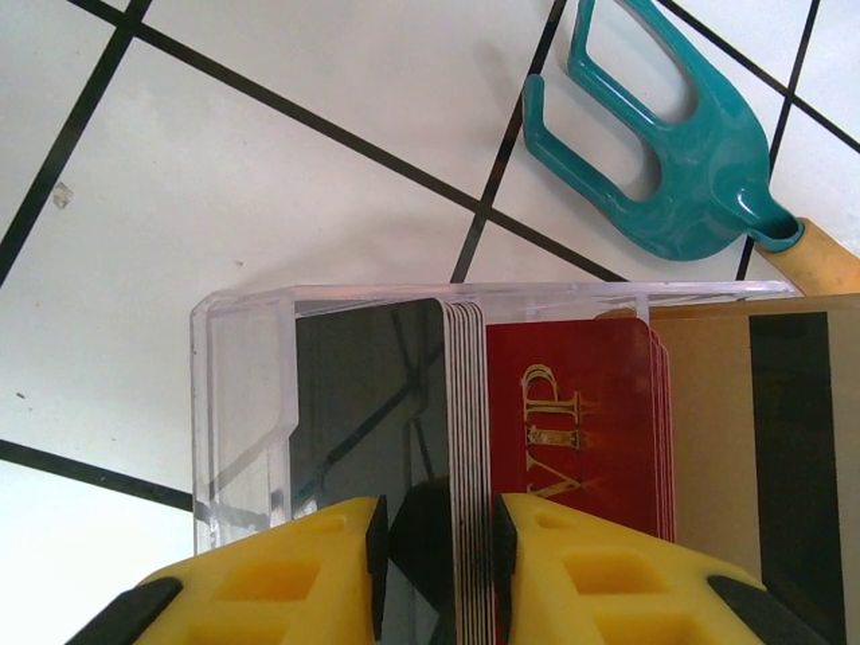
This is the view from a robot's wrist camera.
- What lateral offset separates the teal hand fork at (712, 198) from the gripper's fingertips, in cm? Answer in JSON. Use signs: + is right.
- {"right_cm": 9.1}
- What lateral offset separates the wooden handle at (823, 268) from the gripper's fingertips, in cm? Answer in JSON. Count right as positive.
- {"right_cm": 13.3}
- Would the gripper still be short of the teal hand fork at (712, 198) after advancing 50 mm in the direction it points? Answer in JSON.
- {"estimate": true}
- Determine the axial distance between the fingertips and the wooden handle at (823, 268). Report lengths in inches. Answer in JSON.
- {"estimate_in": 4.1}
